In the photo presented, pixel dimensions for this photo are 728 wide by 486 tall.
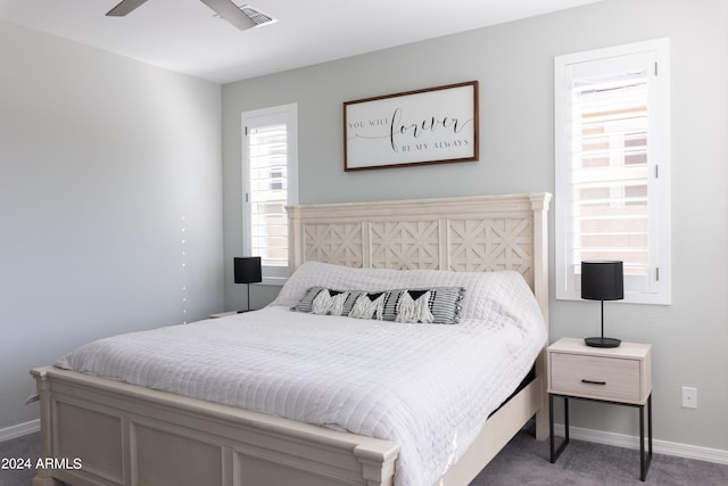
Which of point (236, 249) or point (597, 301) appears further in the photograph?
point (236, 249)

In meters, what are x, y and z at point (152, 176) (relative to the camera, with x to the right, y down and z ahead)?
(-1.71, -0.53, 4.46)

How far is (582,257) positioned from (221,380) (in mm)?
2333

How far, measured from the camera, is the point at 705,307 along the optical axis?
3072mm

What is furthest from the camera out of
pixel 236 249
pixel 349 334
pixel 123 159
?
pixel 236 249

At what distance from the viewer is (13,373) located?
11.7 feet

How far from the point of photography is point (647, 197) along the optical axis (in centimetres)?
320

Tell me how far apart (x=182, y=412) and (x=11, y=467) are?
5.39ft

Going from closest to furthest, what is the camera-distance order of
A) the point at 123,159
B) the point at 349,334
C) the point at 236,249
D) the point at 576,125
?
1. the point at 349,334
2. the point at 576,125
3. the point at 123,159
4. the point at 236,249

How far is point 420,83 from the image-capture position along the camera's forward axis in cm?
402

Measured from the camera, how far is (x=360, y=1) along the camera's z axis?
3322mm

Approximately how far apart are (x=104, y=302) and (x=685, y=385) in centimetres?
389

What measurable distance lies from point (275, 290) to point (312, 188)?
953 mm

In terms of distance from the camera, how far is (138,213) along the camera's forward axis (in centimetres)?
433

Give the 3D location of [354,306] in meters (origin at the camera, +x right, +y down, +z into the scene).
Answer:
(-0.06, 0.40, 3.46)

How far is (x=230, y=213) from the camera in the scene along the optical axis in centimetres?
507

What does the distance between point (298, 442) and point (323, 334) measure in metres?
1.02

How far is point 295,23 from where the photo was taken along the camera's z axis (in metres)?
3.65

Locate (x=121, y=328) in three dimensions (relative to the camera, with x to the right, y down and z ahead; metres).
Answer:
(-1.85, 0.65, 4.20)

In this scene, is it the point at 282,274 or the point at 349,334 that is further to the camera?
the point at 282,274

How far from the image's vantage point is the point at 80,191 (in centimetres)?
393

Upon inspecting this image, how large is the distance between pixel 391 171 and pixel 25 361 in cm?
283
